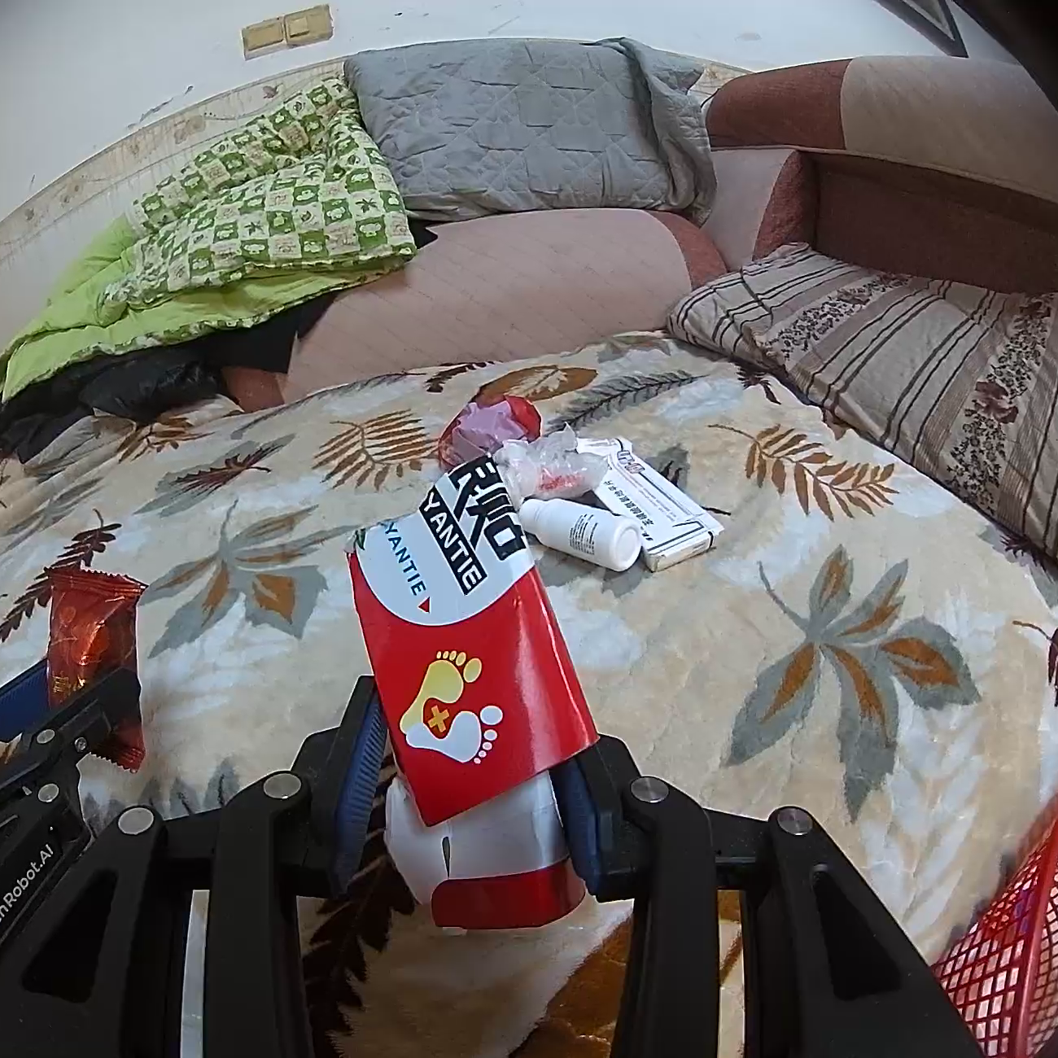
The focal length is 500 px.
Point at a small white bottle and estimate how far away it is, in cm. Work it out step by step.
Pixel: (579, 534)
Edge pixels: (570, 556), (588, 506)
Apparent size = sqrt((588 - 570)^2 + (556 - 506)^2) = 53 px
Physical size ≈ 3.0 cm
Distance = focal length * physical size / apparent size = 500 * 3.0 / 53 = 28.3 cm
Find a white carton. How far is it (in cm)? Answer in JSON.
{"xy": [656, 505], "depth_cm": 29.1}
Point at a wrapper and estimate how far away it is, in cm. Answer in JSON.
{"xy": [86, 636], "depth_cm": 13.9}
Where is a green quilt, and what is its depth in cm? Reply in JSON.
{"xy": [257, 220], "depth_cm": 52.1}
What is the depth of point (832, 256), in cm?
51.3
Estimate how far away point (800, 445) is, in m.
0.34
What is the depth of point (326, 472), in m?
0.41
